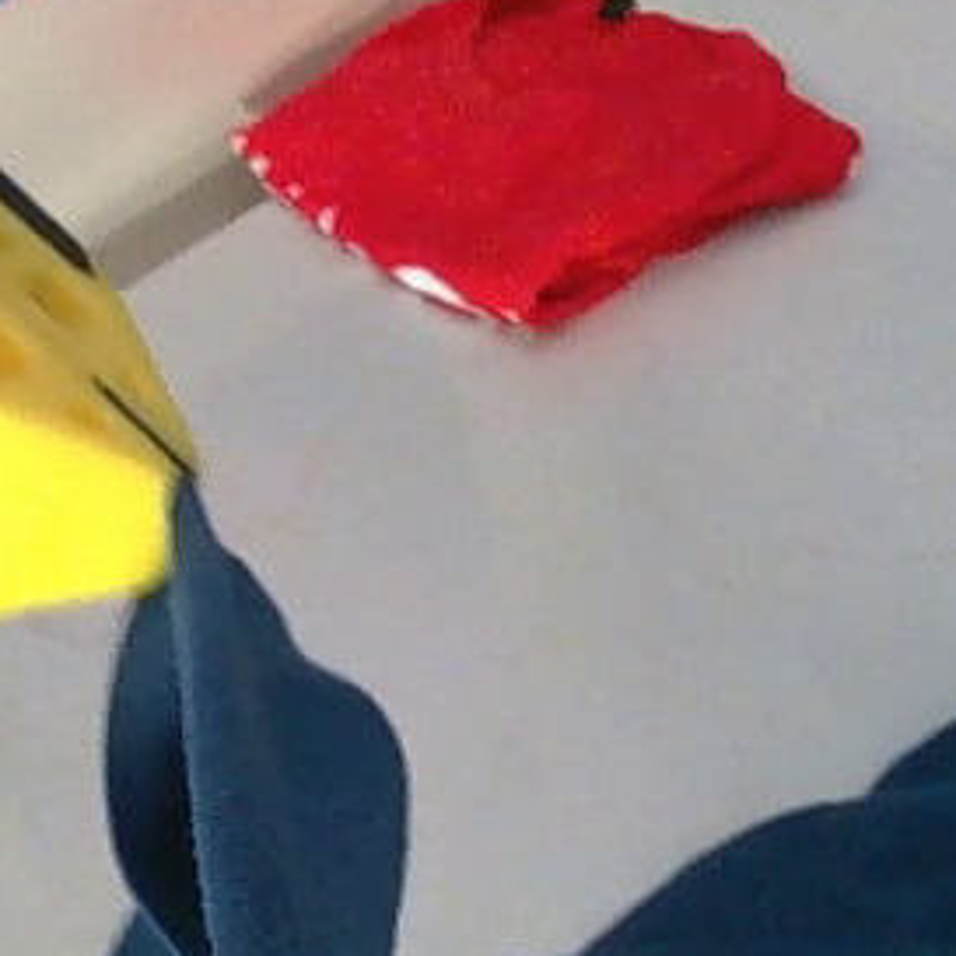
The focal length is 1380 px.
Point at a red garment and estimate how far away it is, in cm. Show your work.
Pixel: (534, 138)
Edges: (336, 240), (753, 40)
Apparent span = √((753 - 336)² + (240 - 40)²) = 462 px
Actual span ≈ 20.1 cm
Depth = focal length × actual span / apparent span = 1380 × 20.1 / 462 = 60.0 cm
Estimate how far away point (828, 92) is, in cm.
61.8
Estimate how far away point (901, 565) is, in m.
0.453
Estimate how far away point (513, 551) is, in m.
0.508
